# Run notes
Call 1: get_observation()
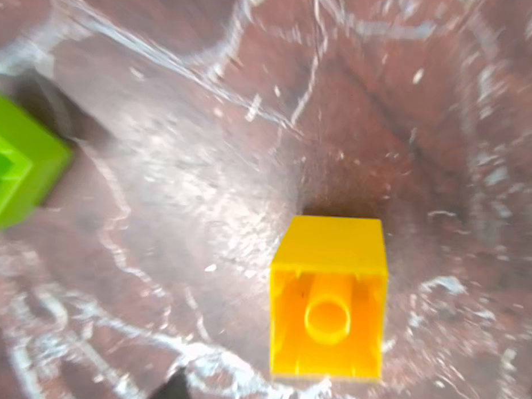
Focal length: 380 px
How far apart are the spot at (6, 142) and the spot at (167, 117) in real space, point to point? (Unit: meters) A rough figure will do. 0.05 m
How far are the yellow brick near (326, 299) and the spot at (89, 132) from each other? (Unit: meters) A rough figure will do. 0.11 m
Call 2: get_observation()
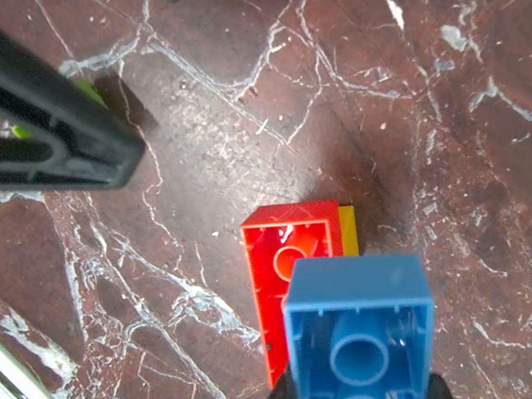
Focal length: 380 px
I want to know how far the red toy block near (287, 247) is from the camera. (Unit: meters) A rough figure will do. 0.14 m
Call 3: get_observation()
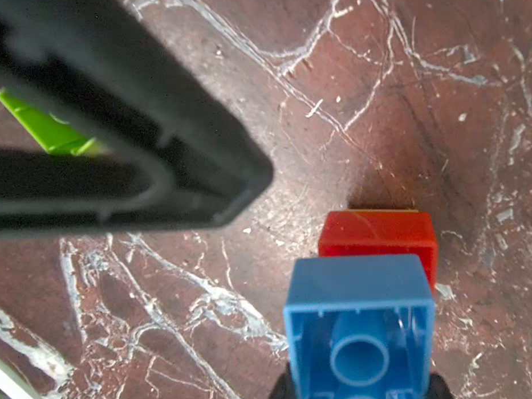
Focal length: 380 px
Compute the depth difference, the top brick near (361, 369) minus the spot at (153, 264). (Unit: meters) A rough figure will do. -0.11 m
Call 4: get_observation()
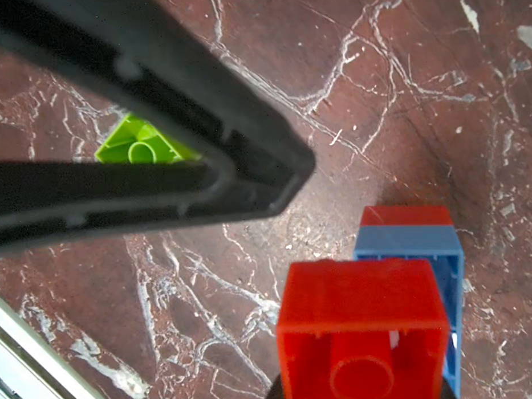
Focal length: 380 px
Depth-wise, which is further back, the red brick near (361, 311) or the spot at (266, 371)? the spot at (266, 371)
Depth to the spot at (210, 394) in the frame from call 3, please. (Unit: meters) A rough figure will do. 0.22 m
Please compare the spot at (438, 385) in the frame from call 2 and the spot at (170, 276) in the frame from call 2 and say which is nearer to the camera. the spot at (438, 385) in the frame from call 2
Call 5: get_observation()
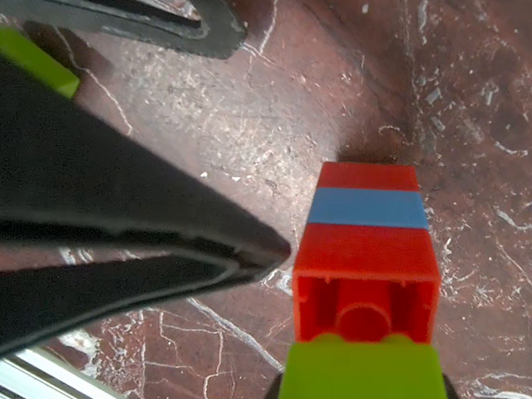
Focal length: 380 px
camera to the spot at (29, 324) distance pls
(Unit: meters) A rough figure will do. 0.08 m
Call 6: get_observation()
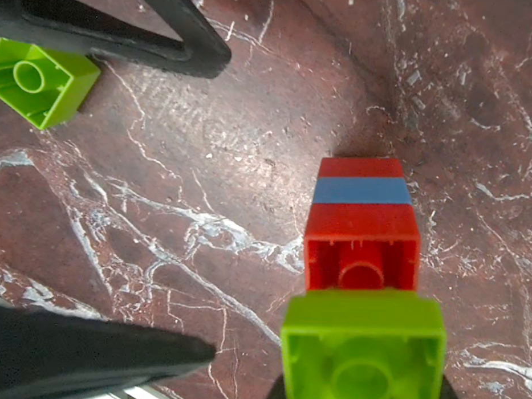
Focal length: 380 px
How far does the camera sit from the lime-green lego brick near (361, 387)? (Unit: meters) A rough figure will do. 0.08 m
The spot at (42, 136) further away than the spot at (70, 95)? yep
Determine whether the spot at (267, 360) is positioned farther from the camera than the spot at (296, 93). yep
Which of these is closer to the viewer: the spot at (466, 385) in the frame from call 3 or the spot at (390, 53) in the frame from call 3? the spot at (390, 53) in the frame from call 3
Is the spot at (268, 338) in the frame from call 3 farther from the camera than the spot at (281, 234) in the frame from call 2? yep
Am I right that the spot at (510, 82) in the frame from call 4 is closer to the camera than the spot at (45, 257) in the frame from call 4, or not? yep
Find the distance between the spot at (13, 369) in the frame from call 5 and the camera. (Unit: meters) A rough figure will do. 0.29 m
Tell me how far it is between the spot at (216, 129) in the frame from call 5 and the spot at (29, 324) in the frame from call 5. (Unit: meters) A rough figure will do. 0.12 m
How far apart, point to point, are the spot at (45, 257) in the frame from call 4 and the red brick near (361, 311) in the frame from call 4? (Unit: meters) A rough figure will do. 0.24 m
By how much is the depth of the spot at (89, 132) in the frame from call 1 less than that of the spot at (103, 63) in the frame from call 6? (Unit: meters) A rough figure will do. 0.05 m
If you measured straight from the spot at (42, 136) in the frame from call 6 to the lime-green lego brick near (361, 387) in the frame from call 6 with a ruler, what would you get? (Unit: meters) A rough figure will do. 0.22 m
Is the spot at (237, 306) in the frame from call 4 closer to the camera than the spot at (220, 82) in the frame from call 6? nope
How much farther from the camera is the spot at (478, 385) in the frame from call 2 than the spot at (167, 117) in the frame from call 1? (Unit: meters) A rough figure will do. 0.05 m
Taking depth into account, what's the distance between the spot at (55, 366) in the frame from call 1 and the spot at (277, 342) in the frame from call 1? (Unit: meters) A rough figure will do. 0.12 m
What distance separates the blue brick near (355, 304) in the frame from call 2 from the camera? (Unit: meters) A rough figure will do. 0.08 m
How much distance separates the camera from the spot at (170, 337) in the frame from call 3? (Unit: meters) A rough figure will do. 0.22 m
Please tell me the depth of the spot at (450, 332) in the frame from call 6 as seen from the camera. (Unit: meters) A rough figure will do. 0.23 m
